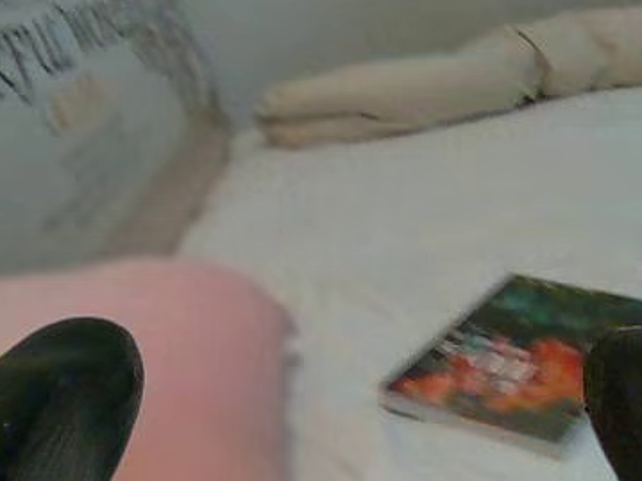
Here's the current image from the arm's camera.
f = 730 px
Query: What's the distance from my viewpoint to the book at <519, 358>? Report lengths in millimetres. Digits only.
Result: 556
Query: Is pixel <369, 417> more in the foreground than pixel <211, 447>?
Result: Nope
Query: Find the distance between the pink pillow at <181, 444> and the camera. Report lengths in millimetres. Digits only.
Result: 341
Query: I need to know which is nearer the camera, pixel <557, 179> or pixel <319, 394>.
Result: pixel <319, 394>
Query: the depth at pixel <399, 226>? Report lengths in millimetres. Digits only.
Result: 872
Query: Camera-to-pixel <177, 419> range? Report lengths in millimetres. Digits only.
Result: 354
Query: Find the distance between pixel <319, 394> and the book at <519, 358>. Report lengths in millimetres. Digits only.
Result: 157
Query: What's the z-distance of pixel <537, 478> from the camera? Report lengths in millimetres. Digits only.
Result: 440
